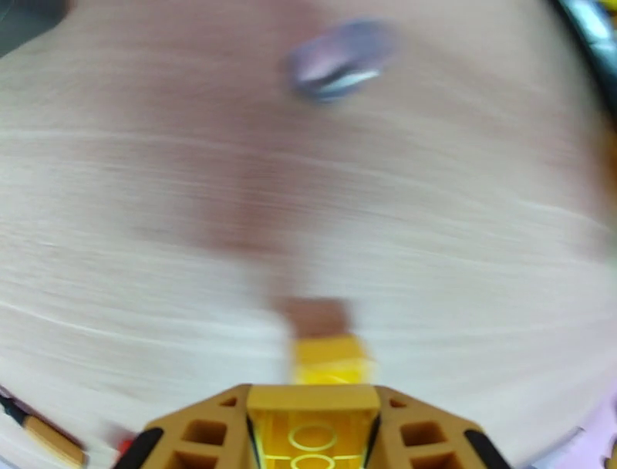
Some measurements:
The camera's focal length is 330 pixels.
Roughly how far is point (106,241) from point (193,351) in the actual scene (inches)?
2.5

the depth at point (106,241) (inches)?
4.4

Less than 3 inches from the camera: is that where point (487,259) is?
No

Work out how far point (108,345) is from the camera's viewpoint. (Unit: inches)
5.0

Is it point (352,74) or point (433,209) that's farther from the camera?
point (433,209)

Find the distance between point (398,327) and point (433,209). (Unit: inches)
2.3

